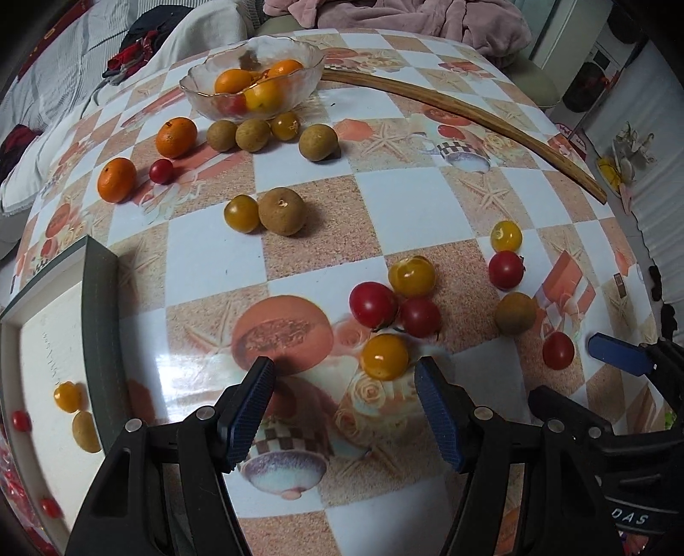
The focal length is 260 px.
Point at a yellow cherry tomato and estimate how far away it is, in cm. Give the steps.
Pixel: (384, 356)
Edges: (359, 357), (411, 357)
Span in the image = 411 - 359 = 52 px
Actual span ≈ 2.4 cm
Depth = focal length * actual span / span in the image = 260 * 2.4 / 52 = 12.0 cm
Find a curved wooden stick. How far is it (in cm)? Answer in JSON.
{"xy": [470, 116], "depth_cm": 19.6}
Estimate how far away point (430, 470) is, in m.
0.112
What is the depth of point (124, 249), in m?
0.142
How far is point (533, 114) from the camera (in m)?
0.229
